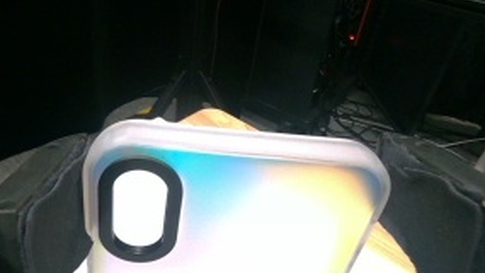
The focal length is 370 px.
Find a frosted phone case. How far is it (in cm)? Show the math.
Pixel: (274, 197)
Endpoints: (87, 226), (370, 226)
Size in the image = 370 - 87 = 283 px
Real size ≈ 6.6 cm
Depth = focal length · real size / size in the image = 370 · 6.6 / 283 = 8.6 cm
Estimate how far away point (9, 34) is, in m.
0.97
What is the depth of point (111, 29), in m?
1.20
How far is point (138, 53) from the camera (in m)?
1.34
